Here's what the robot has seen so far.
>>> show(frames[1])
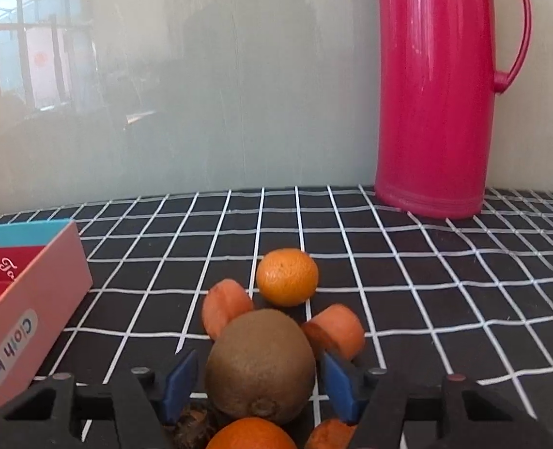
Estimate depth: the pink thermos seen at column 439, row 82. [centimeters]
31.3cm

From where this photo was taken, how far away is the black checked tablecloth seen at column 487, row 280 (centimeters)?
25.0cm

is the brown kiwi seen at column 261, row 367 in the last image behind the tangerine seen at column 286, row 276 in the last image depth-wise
no

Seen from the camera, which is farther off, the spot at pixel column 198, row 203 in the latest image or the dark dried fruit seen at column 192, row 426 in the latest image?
the spot at pixel column 198, row 203 in the latest image

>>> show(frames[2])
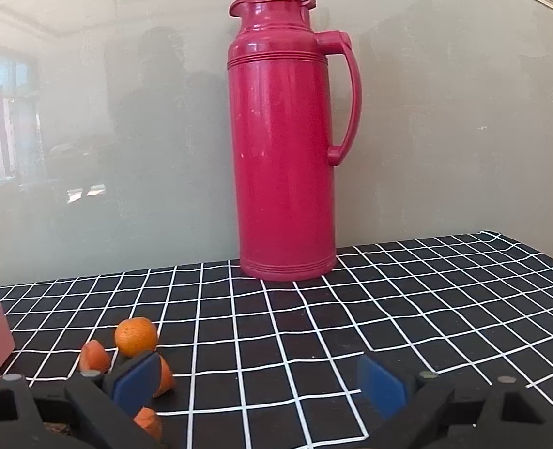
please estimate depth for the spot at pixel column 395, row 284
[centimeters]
42.4cm

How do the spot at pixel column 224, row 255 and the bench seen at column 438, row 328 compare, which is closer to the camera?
the bench seen at column 438, row 328

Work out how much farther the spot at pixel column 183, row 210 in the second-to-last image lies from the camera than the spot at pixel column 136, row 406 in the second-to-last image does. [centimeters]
32.4cm

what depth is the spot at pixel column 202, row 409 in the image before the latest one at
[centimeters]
13.0cm

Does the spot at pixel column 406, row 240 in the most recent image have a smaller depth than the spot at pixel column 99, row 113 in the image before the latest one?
no

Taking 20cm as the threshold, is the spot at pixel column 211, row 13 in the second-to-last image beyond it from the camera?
yes

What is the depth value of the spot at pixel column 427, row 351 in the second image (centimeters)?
28.6cm

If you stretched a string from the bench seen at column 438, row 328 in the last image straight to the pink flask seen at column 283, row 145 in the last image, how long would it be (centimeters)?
26.7cm

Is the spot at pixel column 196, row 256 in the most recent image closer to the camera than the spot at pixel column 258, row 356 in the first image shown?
no

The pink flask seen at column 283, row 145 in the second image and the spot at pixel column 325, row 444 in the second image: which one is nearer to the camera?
the spot at pixel column 325, row 444 in the second image

